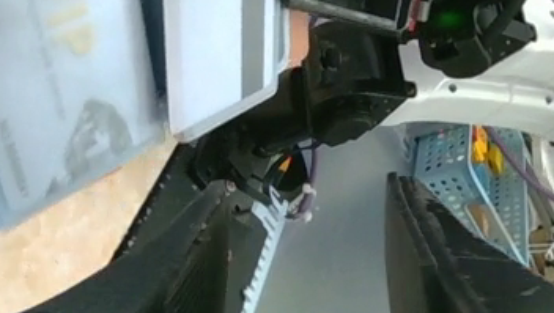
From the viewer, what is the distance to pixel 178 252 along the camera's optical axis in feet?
0.339

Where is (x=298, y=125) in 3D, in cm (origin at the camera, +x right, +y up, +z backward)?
(1.8, 2.6, -54.4)

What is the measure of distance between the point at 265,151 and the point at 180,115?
359mm

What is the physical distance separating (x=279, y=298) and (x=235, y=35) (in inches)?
15.16

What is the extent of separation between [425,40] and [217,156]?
201 mm

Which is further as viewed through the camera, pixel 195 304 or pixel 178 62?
pixel 178 62

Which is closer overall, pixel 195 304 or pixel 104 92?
pixel 195 304

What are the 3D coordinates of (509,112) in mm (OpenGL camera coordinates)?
(194, 37, -555)

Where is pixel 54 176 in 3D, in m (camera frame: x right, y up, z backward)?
(-0.060, -0.005, -0.188)

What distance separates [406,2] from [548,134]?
354 mm

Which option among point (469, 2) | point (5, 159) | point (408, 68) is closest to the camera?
point (5, 159)

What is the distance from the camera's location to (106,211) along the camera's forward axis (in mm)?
448

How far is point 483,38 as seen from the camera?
0.407m

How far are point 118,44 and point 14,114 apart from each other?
0.035 m

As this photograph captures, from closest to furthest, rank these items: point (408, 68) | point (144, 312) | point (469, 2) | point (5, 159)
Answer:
point (144, 312) → point (5, 159) → point (469, 2) → point (408, 68)

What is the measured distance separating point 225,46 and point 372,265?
1.807 ft

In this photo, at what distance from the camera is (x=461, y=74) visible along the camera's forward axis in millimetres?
434

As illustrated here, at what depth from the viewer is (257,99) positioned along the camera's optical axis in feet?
0.805

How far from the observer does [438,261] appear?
10.1cm

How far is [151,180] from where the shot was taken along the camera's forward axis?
1.611 feet

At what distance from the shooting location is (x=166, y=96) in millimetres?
213

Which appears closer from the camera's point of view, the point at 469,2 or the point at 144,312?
the point at 144,312

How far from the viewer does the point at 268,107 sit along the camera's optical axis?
552 millimetres
